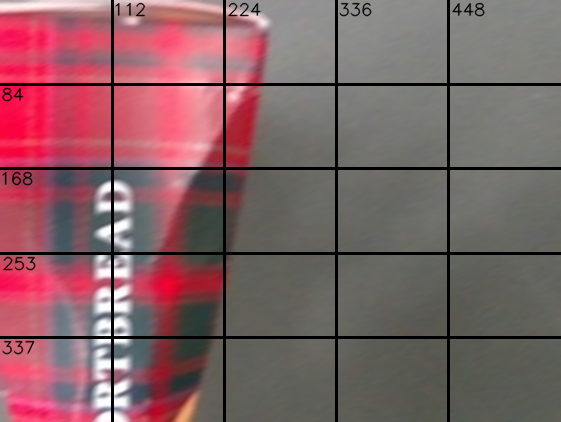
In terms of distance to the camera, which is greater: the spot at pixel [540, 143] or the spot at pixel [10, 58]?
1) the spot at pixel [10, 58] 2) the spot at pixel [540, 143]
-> 2
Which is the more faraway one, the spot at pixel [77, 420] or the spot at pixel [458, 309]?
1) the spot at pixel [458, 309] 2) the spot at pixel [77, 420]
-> 1
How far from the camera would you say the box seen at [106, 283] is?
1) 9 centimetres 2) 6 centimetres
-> 1
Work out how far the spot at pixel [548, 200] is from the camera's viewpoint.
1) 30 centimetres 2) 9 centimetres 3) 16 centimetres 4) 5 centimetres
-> 1
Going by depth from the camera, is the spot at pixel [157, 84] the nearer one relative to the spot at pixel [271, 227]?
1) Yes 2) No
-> 1
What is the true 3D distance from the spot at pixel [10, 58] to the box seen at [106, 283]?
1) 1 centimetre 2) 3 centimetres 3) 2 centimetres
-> 2
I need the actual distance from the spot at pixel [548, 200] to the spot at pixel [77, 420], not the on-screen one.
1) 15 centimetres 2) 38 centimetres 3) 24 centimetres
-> 3
